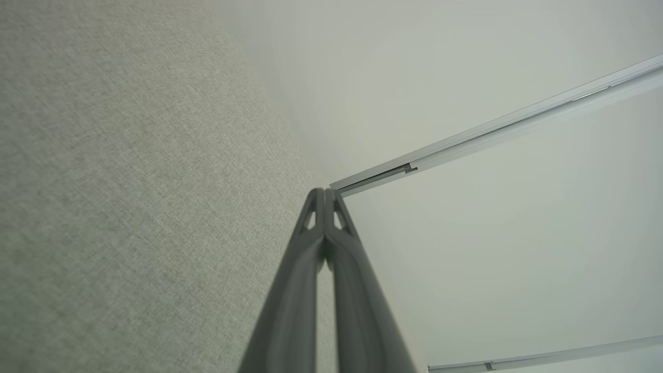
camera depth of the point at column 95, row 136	14.3cm
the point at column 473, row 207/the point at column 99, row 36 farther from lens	The point at column 473, row 207
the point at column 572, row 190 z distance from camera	66.8cm
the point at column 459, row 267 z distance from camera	85.3cm
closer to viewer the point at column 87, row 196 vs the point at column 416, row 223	The point at column 87, row 196
